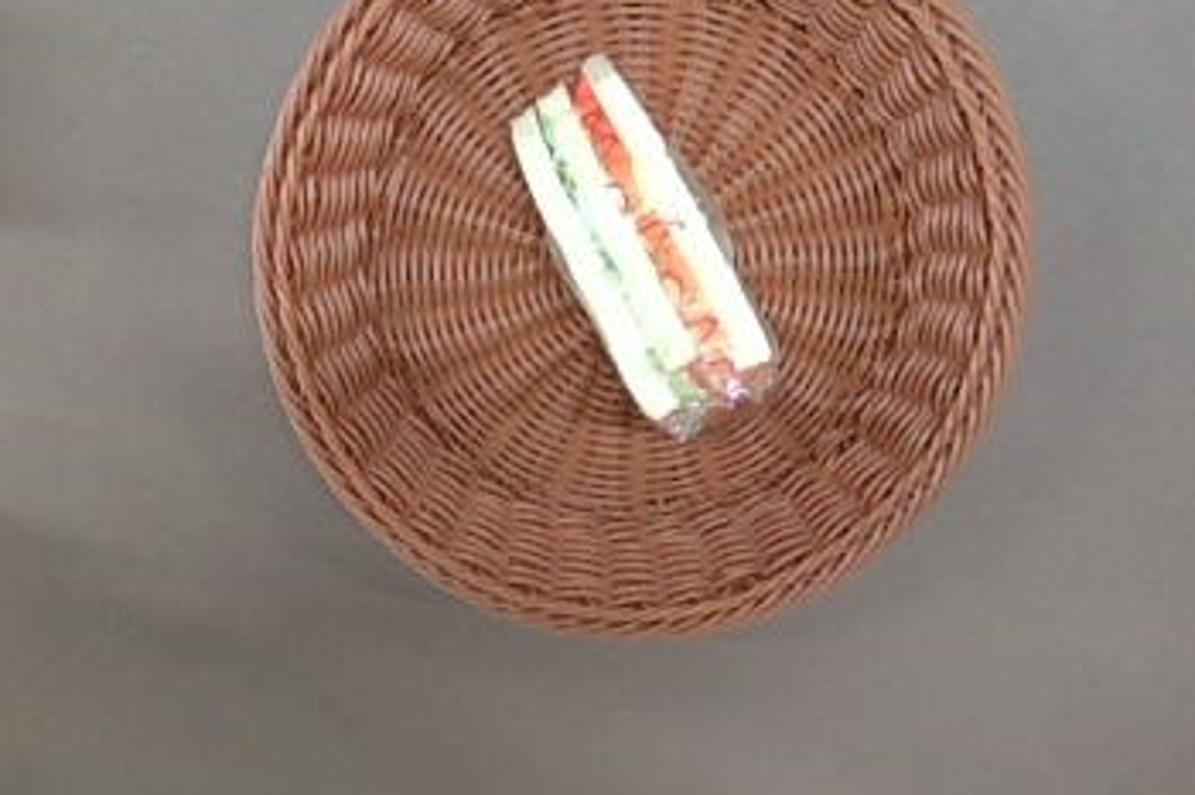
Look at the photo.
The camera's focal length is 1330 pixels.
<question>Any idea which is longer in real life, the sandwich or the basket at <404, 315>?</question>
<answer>the basket</answer>
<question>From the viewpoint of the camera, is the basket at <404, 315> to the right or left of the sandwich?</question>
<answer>left</answer>
